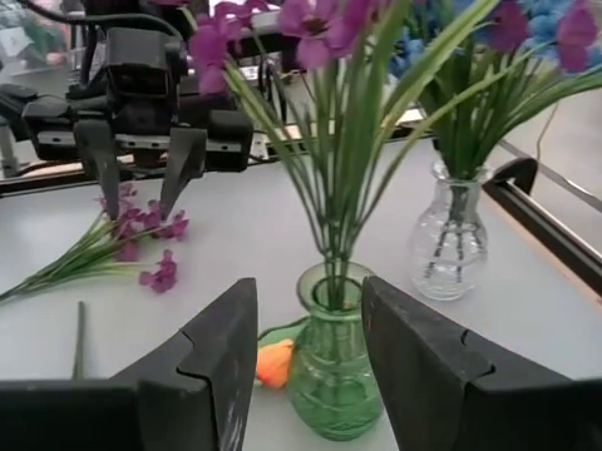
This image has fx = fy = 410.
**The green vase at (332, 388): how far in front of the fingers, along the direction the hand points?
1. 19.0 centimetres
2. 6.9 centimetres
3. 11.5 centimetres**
3

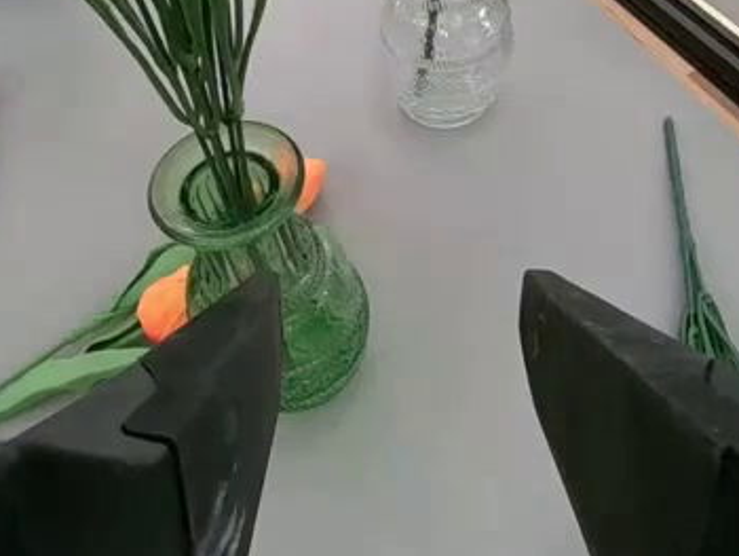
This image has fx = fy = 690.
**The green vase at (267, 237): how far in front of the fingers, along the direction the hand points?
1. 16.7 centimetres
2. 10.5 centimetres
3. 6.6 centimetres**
2

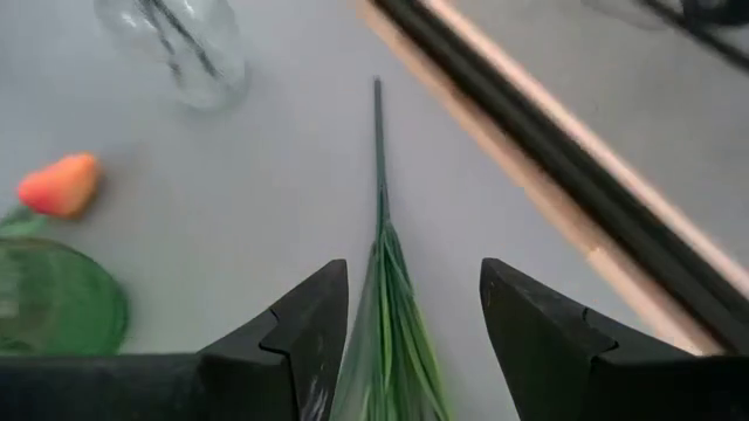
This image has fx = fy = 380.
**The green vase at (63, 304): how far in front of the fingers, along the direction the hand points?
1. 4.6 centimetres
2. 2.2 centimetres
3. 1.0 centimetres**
1

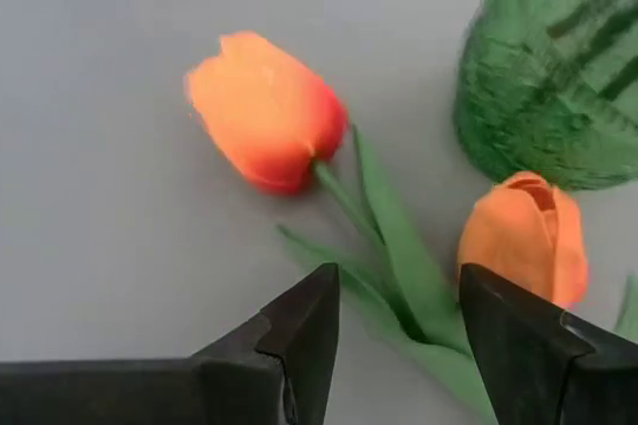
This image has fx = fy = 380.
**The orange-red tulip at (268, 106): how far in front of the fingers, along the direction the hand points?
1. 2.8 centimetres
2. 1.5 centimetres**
2

